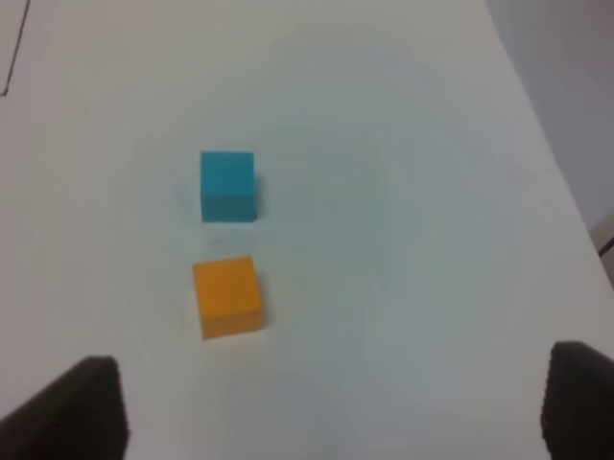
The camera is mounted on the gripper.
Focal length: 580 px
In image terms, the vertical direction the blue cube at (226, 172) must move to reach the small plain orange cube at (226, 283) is down.
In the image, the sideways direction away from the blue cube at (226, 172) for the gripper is right.
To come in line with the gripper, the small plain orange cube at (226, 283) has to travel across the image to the right.
